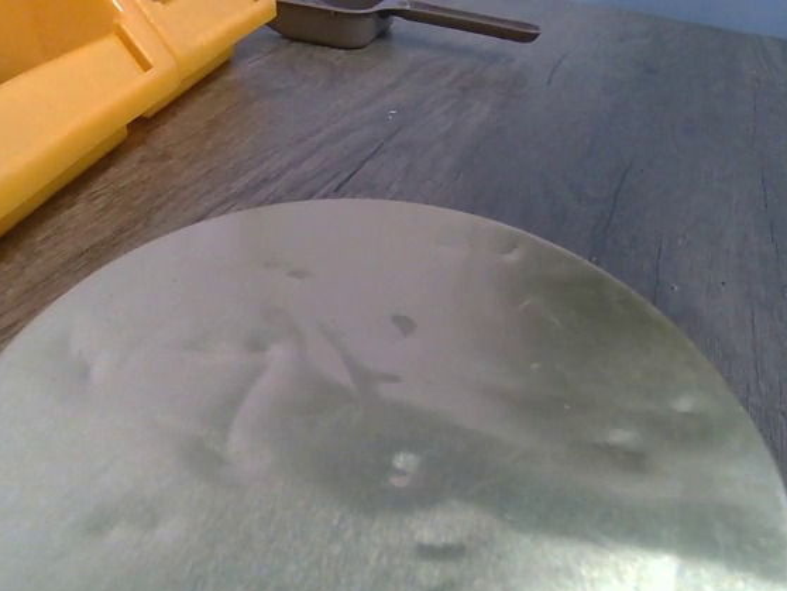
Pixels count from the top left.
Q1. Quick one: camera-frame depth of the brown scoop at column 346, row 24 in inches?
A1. about 13 in

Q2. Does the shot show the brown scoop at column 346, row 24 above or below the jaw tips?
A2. above

